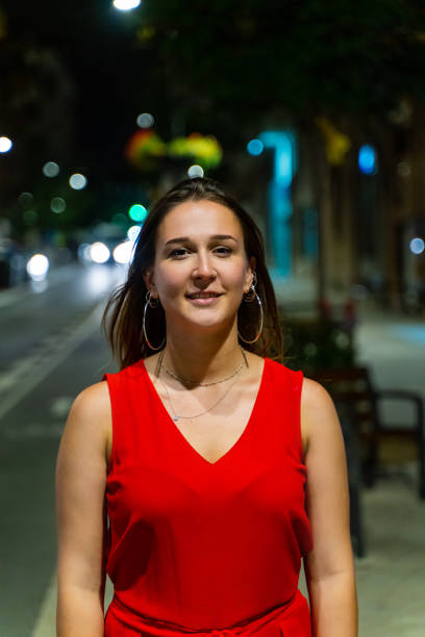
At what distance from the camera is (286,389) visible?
7.56ft

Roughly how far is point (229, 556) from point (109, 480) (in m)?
0.31

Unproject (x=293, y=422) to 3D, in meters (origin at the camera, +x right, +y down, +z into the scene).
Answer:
(0.18, 0.23, 2.25)

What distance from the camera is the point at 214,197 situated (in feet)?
7.81

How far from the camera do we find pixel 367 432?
24.3ft

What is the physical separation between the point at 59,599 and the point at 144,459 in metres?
0.39

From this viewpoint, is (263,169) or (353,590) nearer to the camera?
(353,590)

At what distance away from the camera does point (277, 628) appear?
2238 millimetres

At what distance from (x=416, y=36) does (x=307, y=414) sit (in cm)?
389

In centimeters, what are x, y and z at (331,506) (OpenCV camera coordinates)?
(27, 43, 228)

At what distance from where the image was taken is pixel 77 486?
7.32 ft

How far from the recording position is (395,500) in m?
6.85

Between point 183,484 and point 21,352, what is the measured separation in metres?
16.0

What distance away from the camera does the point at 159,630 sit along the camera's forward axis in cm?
221

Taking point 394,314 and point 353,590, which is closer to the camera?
point 353,590

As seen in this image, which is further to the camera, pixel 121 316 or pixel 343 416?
pixel 343 416

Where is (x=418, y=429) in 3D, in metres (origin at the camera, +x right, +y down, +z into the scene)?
(1.46, 0.79, 7.06)

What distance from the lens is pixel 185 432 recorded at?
2.25 m

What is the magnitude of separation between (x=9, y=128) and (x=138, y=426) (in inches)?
1574

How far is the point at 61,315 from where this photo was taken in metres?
26.6

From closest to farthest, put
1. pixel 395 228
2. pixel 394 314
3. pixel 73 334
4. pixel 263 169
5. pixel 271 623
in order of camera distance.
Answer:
pixel 271 623 → pixel 73 334 → pixel 394 314 → pixel 395 228 → pixel 263 169

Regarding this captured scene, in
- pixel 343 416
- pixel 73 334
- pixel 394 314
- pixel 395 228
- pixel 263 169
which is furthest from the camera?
pixel 263 169

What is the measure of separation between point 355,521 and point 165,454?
3636 mm
